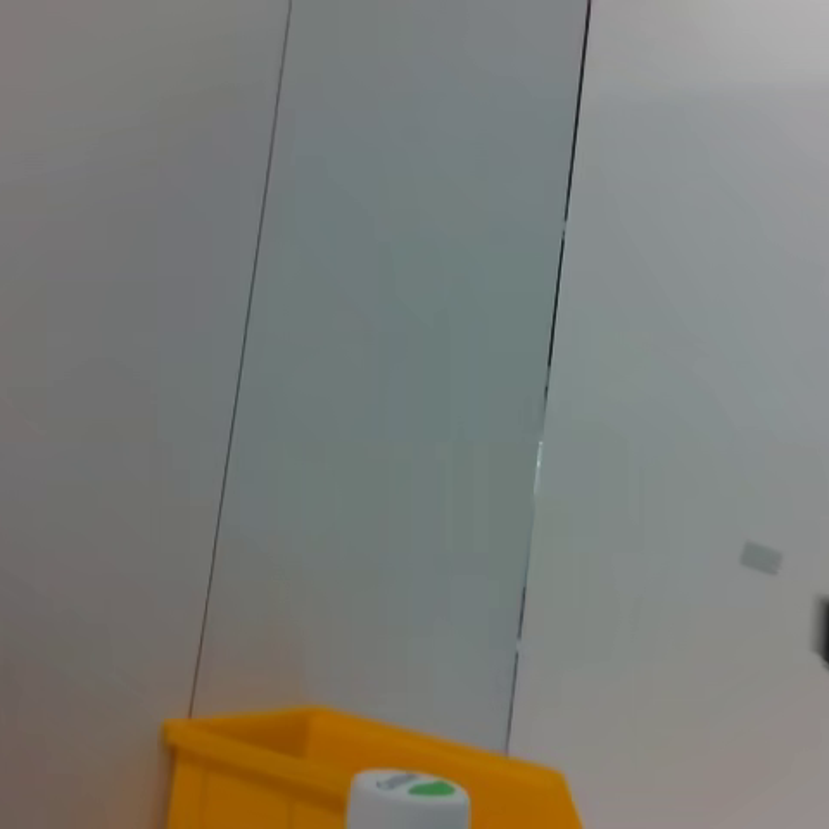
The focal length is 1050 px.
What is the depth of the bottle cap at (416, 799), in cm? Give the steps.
Physical size: about 3.1 cm
Opposite edges: (349, 799), (468, 799)
Size in the image = 468 - 349 = 119 px
Distance from the camera = focal length * physical size / size in the image = 1050 * 3.1 / 119 = 27.4 cm
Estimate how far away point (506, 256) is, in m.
0.91
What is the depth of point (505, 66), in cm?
88.7
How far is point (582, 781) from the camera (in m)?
0.91
